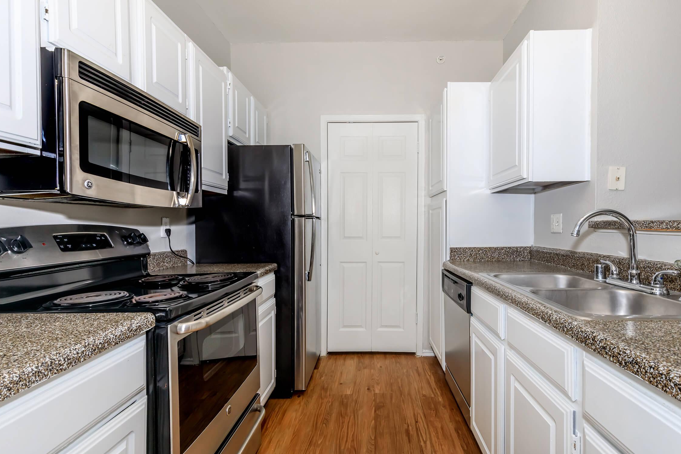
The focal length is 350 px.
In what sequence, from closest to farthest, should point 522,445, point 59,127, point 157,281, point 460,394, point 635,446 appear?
1. point 635,446
2. point 59,127
3. point 522,445
4. point 157,281
5. point 460,394

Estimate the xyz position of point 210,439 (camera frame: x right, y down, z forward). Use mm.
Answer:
(-466, 762, 1269)

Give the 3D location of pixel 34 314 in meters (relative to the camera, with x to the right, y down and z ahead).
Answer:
(-0.86, 0.25, 1.00)

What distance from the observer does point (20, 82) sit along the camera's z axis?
0.92 metres

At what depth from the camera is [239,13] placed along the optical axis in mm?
2628

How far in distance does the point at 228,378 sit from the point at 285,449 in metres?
0.65

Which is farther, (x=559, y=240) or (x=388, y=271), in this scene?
(x=388, y=271)

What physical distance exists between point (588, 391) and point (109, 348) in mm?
1158

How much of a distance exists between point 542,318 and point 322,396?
170 cm

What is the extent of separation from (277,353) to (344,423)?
0.60 m

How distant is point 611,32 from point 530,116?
502 millimetres

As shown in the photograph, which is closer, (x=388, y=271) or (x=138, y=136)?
(x=138, y=136)

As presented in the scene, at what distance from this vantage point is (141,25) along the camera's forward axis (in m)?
1.40

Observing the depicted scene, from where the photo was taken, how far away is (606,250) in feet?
5.39

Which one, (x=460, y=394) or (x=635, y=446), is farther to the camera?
(x=460, y=394)

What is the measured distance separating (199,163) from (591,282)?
187cm

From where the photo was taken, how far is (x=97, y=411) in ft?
2.71

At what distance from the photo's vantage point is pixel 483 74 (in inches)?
118

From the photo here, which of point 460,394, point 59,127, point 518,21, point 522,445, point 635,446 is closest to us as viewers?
point 635,446

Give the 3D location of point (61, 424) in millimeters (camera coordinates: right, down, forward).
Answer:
(-573, 406, 730)

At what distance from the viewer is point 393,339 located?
10.1 ft

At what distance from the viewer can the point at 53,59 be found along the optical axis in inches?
39.7

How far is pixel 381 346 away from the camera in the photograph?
10.2ft
